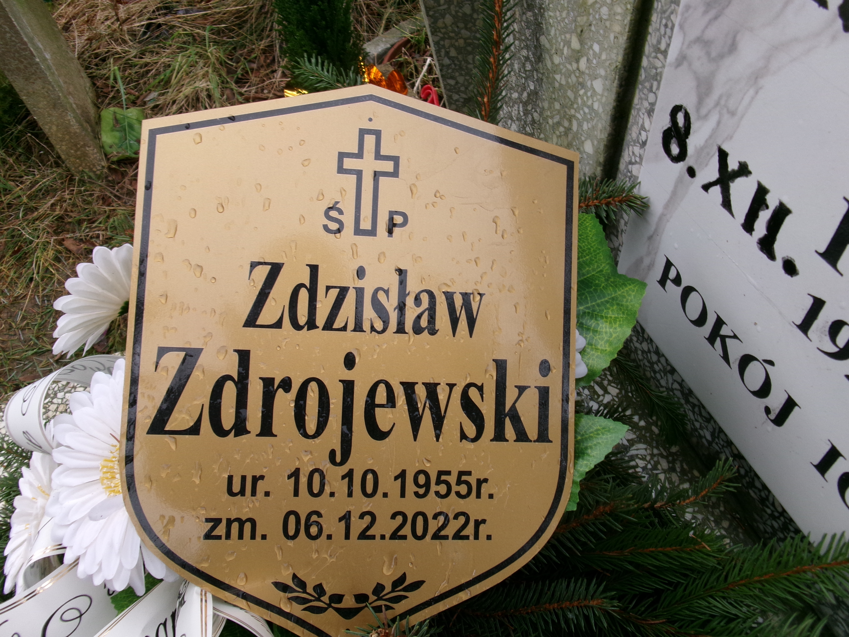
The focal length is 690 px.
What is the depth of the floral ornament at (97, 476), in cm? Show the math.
Edge pixels: (89, 387), (141, 594)
Physical span ≈ 10.1 cm
Span in the image = √((141 − 89)² + (594 − 387)²) = 213 px
Distance = focal length × physical span / span in the image = 690 × 10.1 / 213 = 32.7 cm
